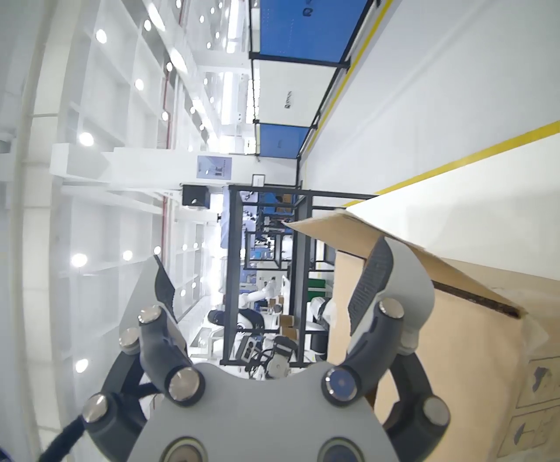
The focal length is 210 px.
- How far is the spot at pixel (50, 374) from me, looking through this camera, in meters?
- 2.68 meters
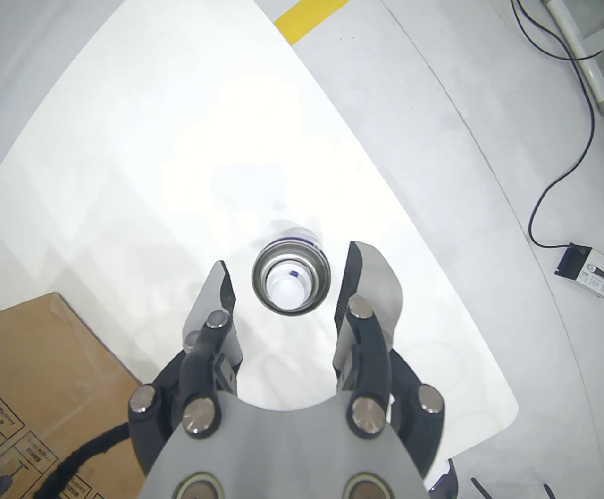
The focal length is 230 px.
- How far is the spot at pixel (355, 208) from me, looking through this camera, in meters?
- 0.21 meters
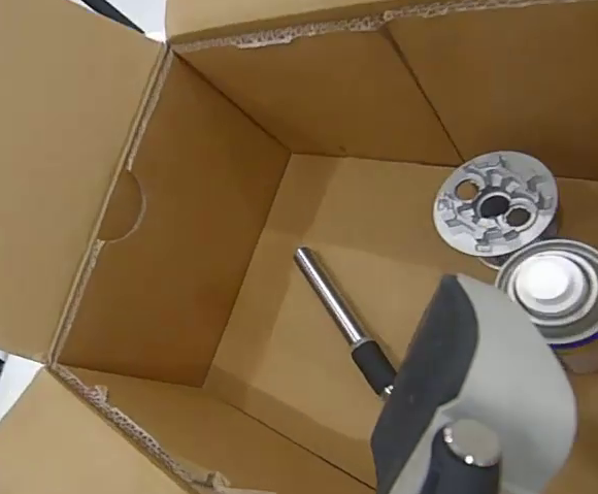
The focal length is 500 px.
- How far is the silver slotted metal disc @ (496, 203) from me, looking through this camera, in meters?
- 0.29 meters
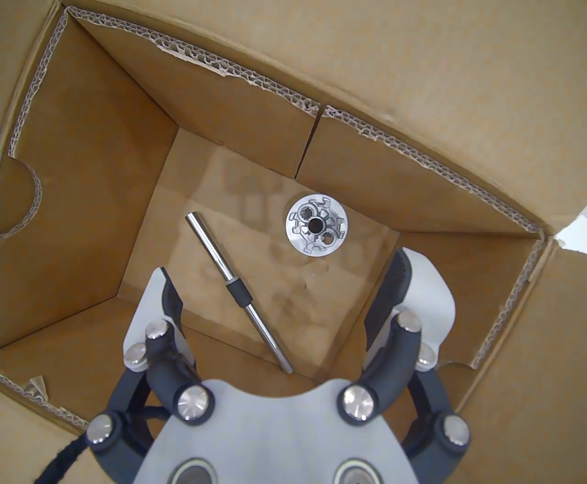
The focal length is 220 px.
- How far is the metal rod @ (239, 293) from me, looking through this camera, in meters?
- 0.26 meters
